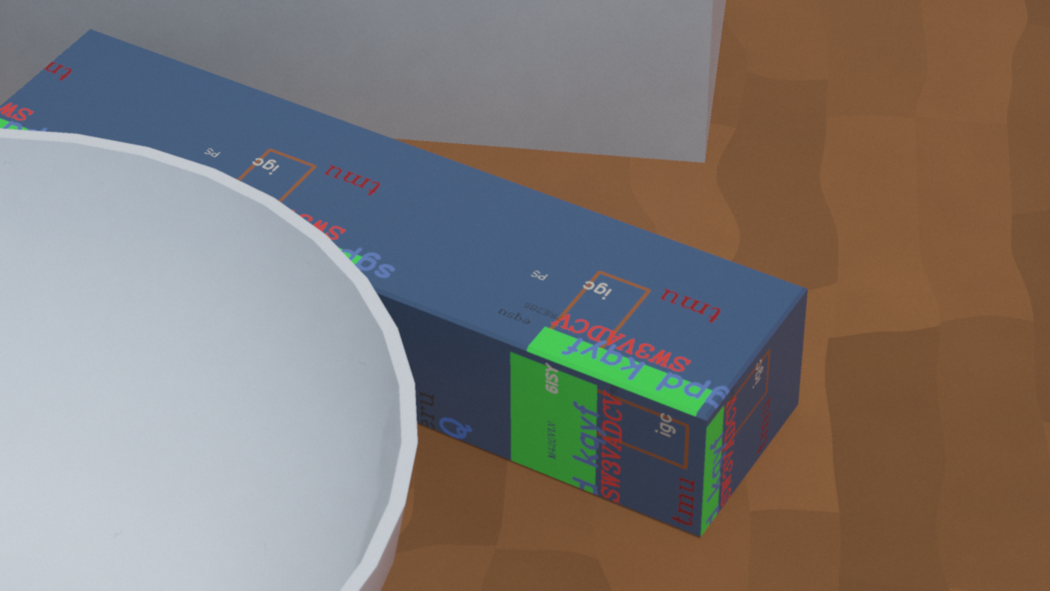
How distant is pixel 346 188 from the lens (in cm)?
67.0

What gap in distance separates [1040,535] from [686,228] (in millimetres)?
129

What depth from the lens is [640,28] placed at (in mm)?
711

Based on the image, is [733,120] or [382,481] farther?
[733,120]

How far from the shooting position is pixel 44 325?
0.636 meters

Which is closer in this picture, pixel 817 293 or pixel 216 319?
pixel 216 319

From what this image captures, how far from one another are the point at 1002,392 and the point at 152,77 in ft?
0.711

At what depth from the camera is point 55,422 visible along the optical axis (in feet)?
2.089

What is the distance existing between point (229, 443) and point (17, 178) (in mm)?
73

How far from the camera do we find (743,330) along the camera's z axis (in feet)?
2.076

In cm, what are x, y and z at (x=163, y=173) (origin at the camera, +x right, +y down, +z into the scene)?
(-7.7, -2.6, 61.4)

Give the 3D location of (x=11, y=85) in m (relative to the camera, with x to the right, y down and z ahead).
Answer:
(-0.133, -0.054, 0.748)

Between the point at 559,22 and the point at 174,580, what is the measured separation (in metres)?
0.180

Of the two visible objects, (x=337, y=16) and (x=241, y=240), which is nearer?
(x=241, y=240)

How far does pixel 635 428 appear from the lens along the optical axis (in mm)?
626

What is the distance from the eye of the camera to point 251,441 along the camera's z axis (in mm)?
617

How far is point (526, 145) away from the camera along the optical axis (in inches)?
29.13

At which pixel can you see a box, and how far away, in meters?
(488, 286), 0.644 meters
